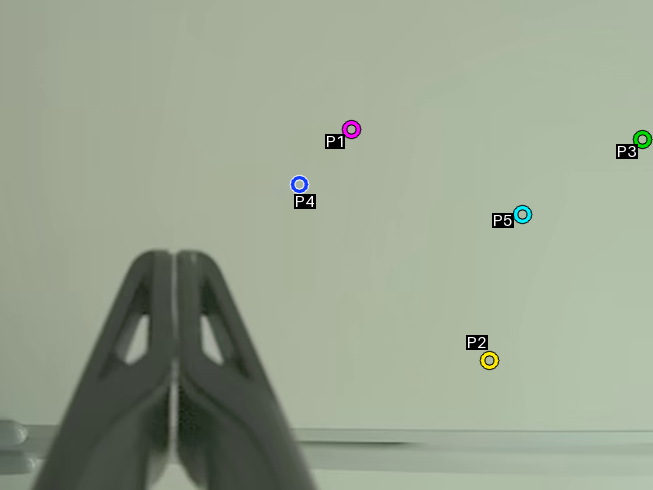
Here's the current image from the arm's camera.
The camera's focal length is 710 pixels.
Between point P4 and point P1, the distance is 6.9 cm.
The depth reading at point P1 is 62.2 cm.
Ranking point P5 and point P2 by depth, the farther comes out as point P2.
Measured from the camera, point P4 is 65.0 cm away.
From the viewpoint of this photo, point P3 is 64.3 cm away.
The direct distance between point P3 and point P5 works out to 10.9 cm.
